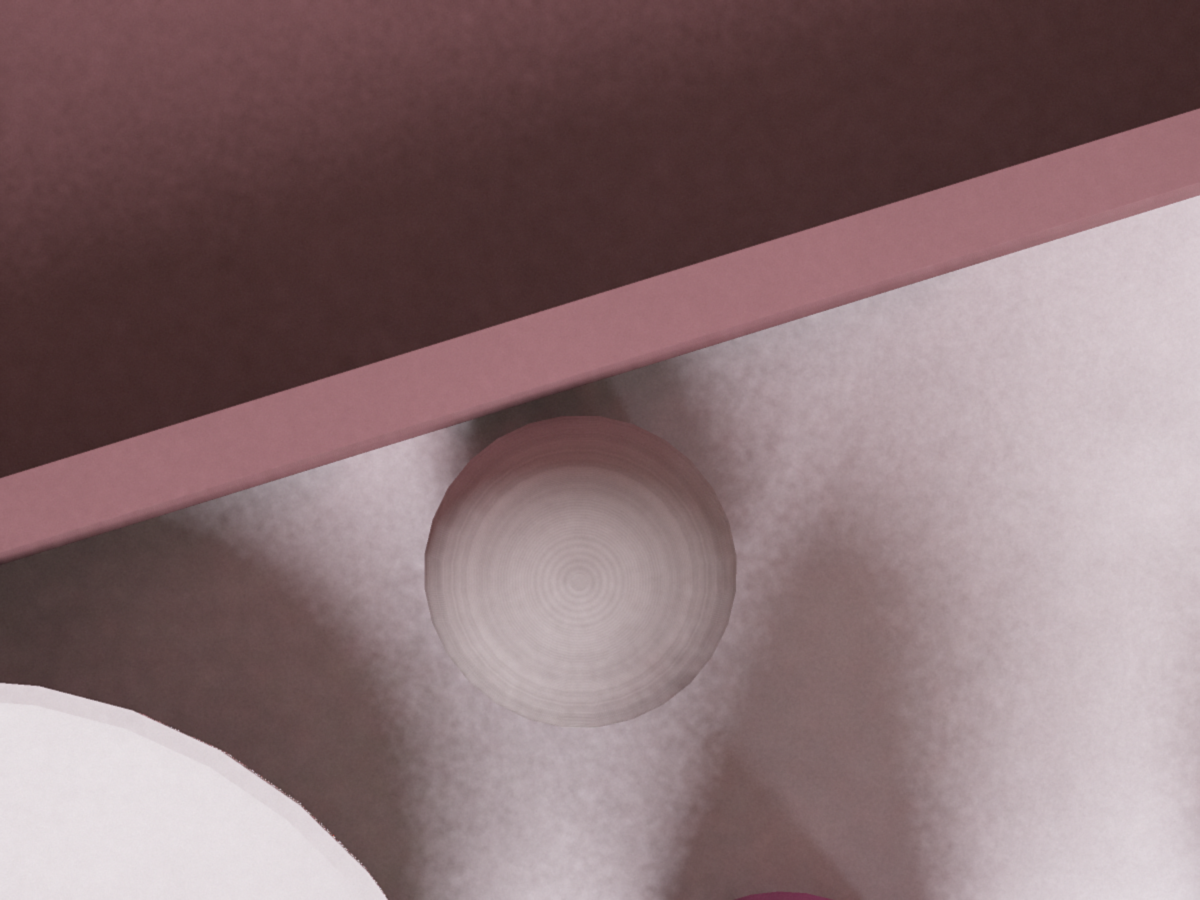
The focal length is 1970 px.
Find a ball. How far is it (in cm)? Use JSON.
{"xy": [580, 571], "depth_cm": 30.9}
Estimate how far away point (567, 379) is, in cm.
29.8
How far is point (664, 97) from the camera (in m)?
0.359
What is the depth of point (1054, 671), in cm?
36.3
